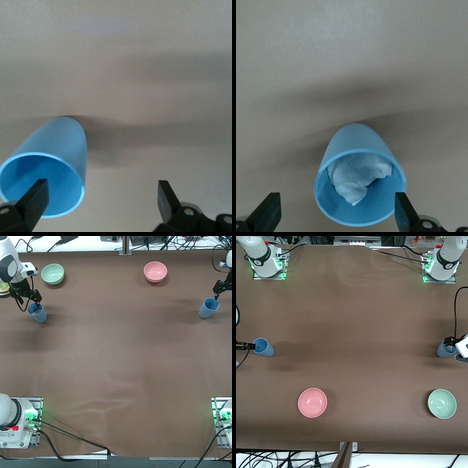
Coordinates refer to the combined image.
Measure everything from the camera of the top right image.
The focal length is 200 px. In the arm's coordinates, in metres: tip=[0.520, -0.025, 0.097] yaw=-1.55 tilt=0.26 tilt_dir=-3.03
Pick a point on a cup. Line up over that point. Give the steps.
Cup: at (378, 204)
Where the gripper would land: (339, 163)
Offset right in the picture ≈ 0.039 m
Offset up in the picture ≈ -0.035 m
Picture right, in the arm's axes = (cos(yaw), sin(yaw)) = (cos(-1.55), sin(-1.55)) = (0.021, -1.000)
Picture up, in the arm's axes = (-sin(yaw), cos(yaw)) = (1.000, 0.021)
Move = offset right × picture right + offset up × picture up = 0.039 × (0.021, -1.000) + (-0.035) × (1.000, 0.021) = (-0.034, -0.040) m
Target = tip + move = (0.520, -0.025) + (-0.034, -0.040) = (0.486, -0.065) m
Distance to move = √((-0.034)² + (-0.040)²) = 0.052 m
Lined up already (within 0.02 m)? 0.052 ≥ 0.02, so no
